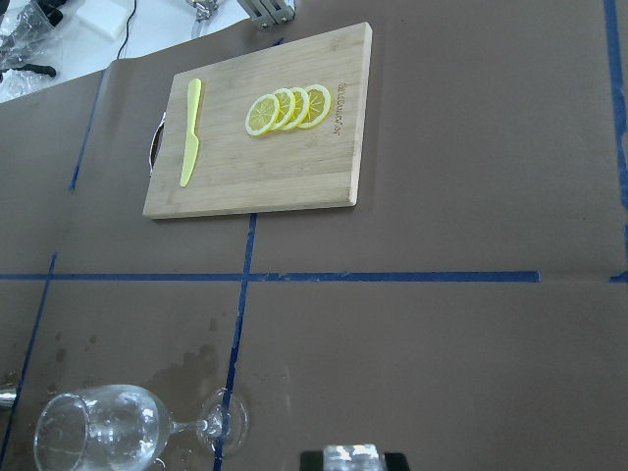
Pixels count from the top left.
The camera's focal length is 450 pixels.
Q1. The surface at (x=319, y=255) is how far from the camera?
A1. 0.517 m

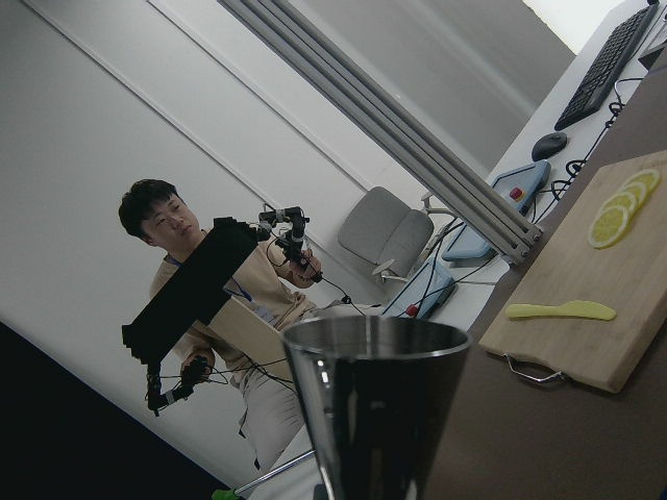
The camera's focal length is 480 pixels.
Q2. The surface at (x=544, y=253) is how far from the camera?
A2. 0.686 m

